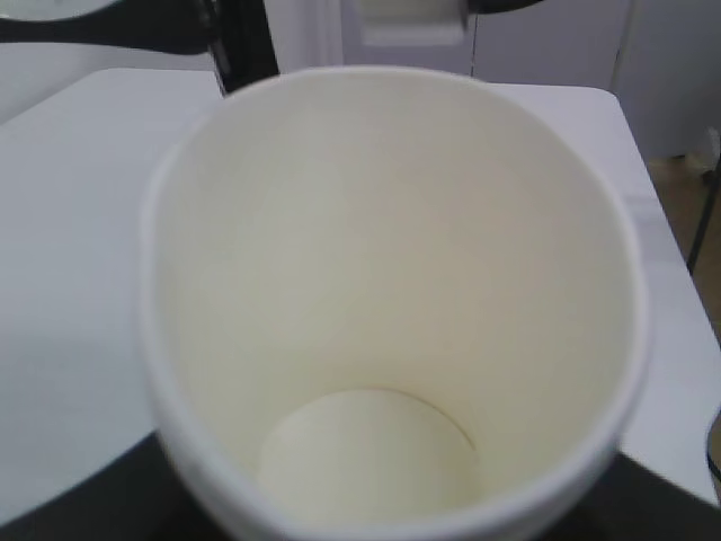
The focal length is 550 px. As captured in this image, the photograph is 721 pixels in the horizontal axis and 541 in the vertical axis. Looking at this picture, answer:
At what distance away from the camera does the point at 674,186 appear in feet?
5.069

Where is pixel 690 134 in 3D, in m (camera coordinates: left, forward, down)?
(-0.897, 1.524, -0.320)

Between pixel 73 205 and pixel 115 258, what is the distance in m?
0.082

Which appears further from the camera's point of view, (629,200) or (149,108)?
(149,108)

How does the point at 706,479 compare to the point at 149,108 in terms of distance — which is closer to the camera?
the point at 706,479

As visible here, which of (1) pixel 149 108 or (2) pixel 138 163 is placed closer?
(2) pixel 138 163

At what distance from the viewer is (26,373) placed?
0.272m

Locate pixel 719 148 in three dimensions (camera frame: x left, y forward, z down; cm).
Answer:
(-95.0, 148.2, -27.5)

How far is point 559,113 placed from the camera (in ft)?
1.628

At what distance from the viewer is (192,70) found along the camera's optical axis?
62.0 centimetres

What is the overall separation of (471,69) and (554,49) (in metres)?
0.199

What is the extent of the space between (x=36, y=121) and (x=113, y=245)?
242mm

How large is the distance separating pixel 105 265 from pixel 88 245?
2.9cm

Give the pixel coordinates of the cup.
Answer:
(389, 306)

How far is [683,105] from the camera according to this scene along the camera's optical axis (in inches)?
57.62

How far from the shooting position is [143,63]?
67.5 cm

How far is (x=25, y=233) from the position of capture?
36.8cm

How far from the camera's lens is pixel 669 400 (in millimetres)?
247
